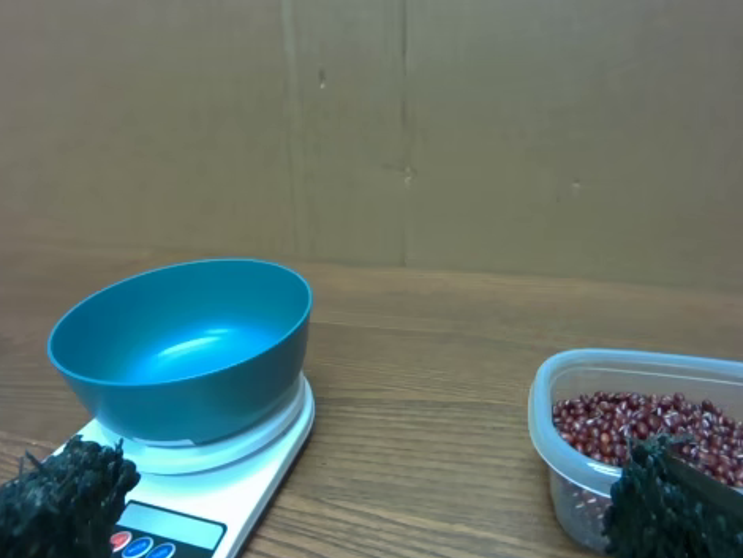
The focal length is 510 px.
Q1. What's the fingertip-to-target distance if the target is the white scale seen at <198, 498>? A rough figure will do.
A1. 25 centimeters in a straight line.

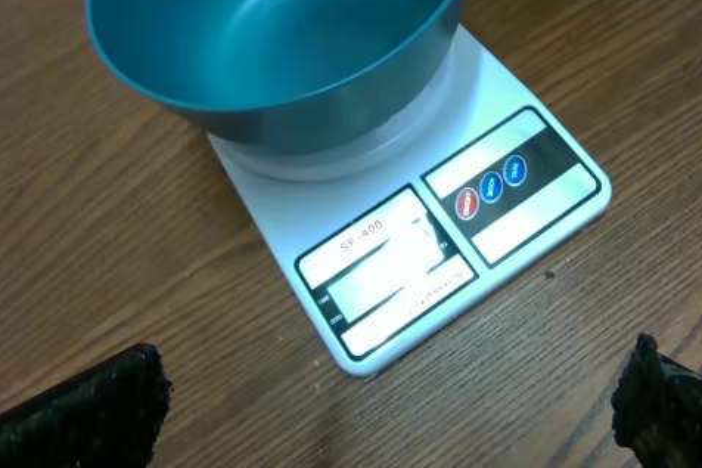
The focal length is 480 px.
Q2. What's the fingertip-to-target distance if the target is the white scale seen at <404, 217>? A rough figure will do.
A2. 14 centimeters in a straight line.

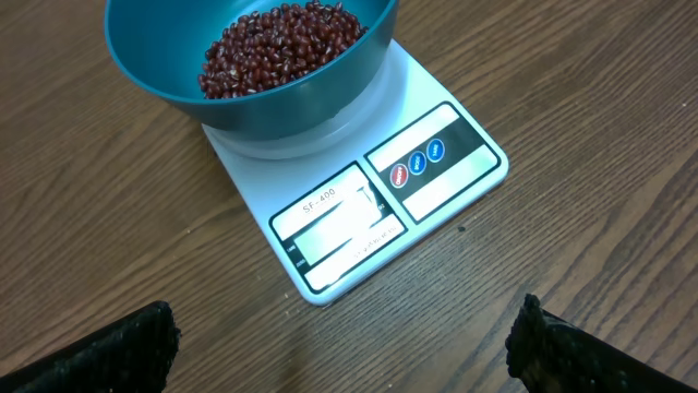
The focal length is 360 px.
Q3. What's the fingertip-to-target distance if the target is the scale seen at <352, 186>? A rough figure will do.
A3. 13 centimeters in a straight line.

